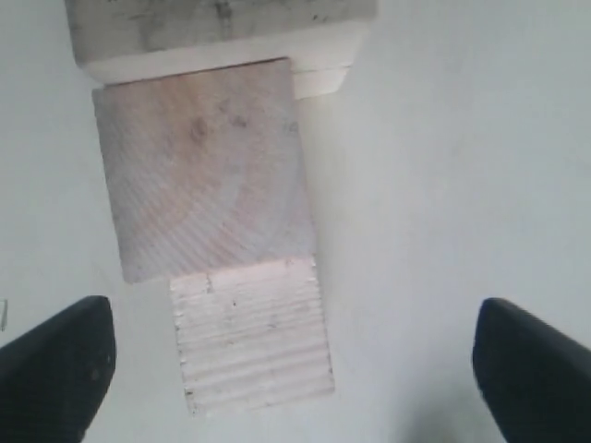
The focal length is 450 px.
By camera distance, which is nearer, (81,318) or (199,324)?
(81,318)

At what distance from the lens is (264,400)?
0.499 ft

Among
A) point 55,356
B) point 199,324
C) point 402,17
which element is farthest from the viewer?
point 402,17

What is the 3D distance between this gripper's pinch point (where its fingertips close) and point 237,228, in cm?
3.3

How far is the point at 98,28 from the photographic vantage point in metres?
0.12

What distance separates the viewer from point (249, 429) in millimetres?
202

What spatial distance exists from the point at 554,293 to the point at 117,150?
0.610ft

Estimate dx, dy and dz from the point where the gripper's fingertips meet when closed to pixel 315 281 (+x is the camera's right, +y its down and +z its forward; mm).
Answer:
(8, -6, 31)

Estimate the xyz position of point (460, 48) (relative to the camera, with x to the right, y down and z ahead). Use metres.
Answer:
(0.071, -0.067, 0.196)

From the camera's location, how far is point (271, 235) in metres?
0.14

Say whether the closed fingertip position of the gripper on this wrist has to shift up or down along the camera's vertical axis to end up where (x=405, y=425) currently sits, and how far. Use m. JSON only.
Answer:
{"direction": "down", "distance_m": 0.066}

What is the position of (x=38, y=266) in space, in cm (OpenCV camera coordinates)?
(-11.1, 2.7, 20.0)

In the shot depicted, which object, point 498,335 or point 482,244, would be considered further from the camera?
point 482,244

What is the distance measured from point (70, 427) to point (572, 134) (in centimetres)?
21.0

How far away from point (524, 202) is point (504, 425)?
11.8cm

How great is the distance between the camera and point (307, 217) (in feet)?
0.44

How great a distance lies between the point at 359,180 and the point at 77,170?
12.3cm

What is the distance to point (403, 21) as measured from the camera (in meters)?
0.20

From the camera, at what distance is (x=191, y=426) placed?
202mm

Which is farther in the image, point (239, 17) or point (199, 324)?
point (199, 324)

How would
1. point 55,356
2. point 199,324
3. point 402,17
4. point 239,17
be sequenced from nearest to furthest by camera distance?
point 55,356
point 239,17
point 199,324
point 402,17

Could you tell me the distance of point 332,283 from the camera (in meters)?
0.20

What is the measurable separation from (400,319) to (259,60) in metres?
0.13

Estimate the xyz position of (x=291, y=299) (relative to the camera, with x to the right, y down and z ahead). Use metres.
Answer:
(-0.001, 0.032, 0.150)

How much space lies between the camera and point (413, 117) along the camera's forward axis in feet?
0.65

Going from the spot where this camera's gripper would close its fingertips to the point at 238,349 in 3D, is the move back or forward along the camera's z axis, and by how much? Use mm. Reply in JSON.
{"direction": "forward", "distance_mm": 31}
